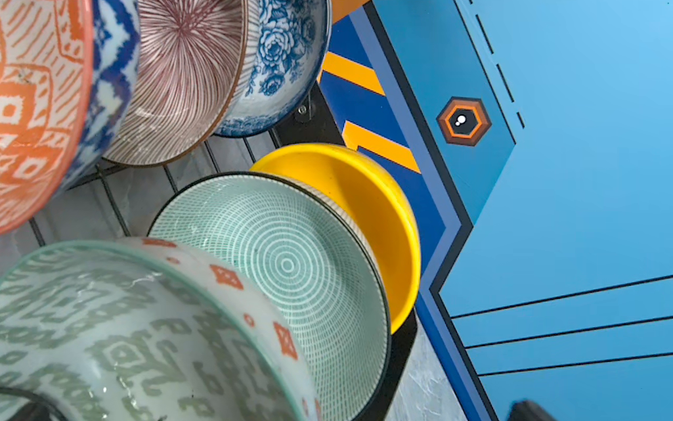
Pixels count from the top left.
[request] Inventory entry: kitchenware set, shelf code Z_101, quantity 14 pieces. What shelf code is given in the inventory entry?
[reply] The shelf code is Z_101.
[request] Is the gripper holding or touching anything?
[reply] The gripper doesn't appear to be holding anything.
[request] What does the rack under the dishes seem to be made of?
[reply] Dark metal wire
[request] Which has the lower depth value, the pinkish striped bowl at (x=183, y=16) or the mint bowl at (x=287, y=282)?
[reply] I'd say the pinkish striped bowl.
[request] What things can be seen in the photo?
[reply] There are several patterned bowls, a plain yellow bowl, a dark wire rack and a blue surface with orange and dark markings.
